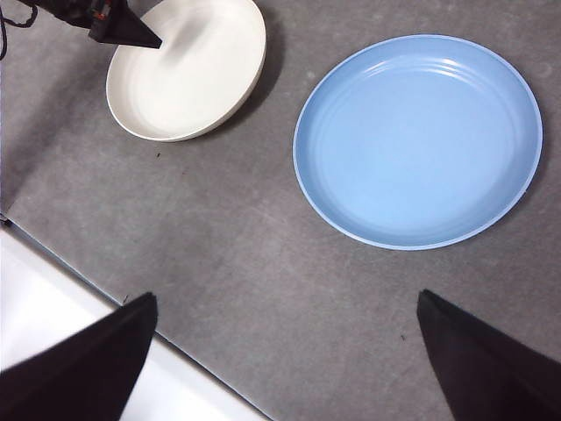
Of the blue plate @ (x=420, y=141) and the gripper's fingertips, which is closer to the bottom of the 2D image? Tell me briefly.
The gripper's fingertips are nearer the bottom of the 2D image than the blue plate @ (x=420, y=141).
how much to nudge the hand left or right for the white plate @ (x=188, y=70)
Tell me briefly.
That's 0.115 meters to the left.
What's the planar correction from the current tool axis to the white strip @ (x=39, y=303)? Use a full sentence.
The gripper should go 0.265 meters to the left and 0.175 meters down.
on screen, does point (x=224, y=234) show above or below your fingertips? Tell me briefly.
Point (x=224, y=234) appears above the fingertips in the 2D image.
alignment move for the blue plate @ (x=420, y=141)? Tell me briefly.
That's 0.118 meters to the right and 0.000 meters up.
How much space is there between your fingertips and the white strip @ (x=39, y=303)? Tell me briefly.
Roughly 0.409 meters.
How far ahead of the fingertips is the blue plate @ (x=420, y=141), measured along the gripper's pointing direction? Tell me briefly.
0.247 meters along the approach axis.
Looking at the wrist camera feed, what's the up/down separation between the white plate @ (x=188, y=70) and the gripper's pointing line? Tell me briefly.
It's 0.056 meters up.
